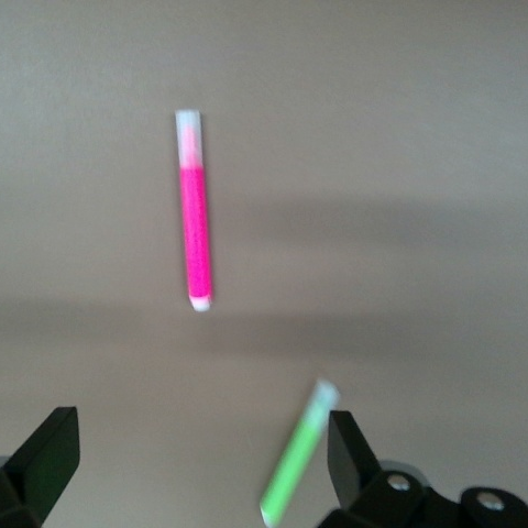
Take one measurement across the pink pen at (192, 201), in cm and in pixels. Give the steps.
True size ≈ 13.6 cm
Opposite edges: (187, 110), (200, 310)
Size in pixels = √((200 − 187)² + (310 − 110)²) = 200 px
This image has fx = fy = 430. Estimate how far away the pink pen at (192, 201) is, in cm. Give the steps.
Distance = focal length × true size ÷ size in pixels = 430 × 13.6 ÷ 200 = 29.2 cm
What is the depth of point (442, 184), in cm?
29.3
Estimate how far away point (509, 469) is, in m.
0.354
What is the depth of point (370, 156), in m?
0.287
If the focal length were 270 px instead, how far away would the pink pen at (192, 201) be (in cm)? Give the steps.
Distance = focal length × true size ÷ size in pixels = 270 × 13.6 ÷ 200 = 18.4 cm
